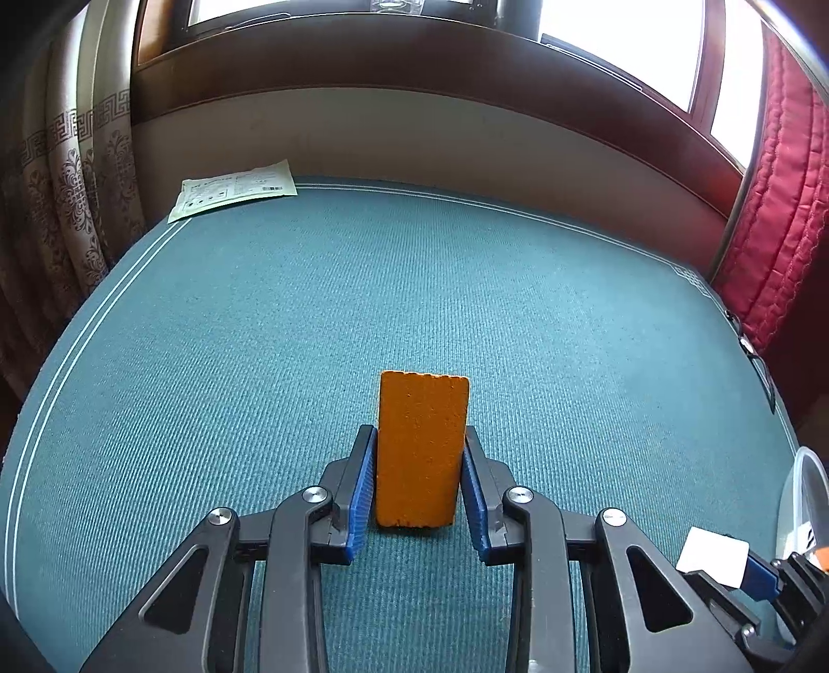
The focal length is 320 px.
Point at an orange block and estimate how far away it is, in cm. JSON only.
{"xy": [421, 426], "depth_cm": 10.3}
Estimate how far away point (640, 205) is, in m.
0.375
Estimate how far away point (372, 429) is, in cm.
11.6
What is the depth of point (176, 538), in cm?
8.6
